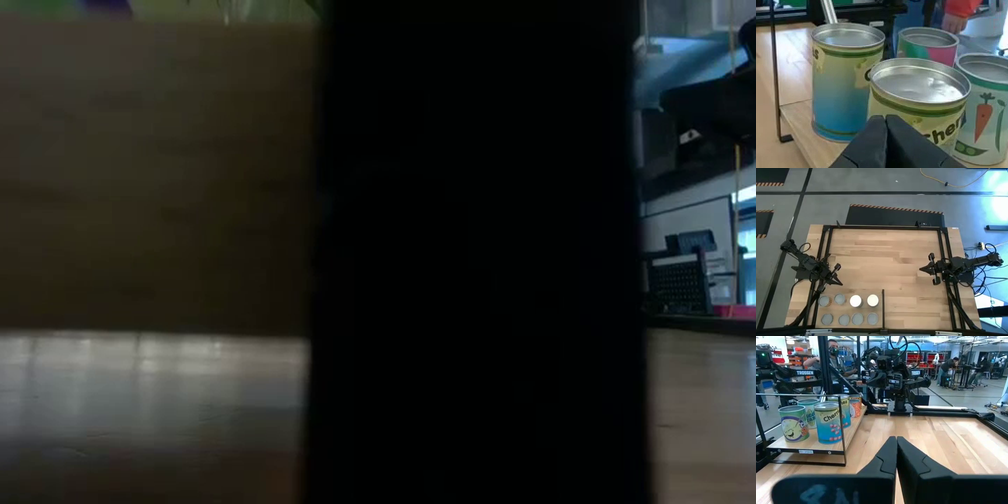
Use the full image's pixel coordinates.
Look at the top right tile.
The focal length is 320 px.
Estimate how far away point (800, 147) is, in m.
0.310
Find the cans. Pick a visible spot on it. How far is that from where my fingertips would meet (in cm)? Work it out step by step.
Where the fingertips would meet: at (881, 128), depth: about 11.0 cm
Cans: at (918, 104), depth: about 18.5 cm
Forward = object depth - fingertip depth = 18.5 - 11.0 = 7.5 cm
Right of the fingertips: about 2.8 cm
Down from the fingertips: about -0.1 cm
Straight-line distance = sqrt(forward^2 + right^2 + down^2) = sqrt(7.5^2 + 2.8^2 + (-0.1)^2) = 8.0 cm
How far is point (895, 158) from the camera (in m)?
0.084
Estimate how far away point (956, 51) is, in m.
0.322
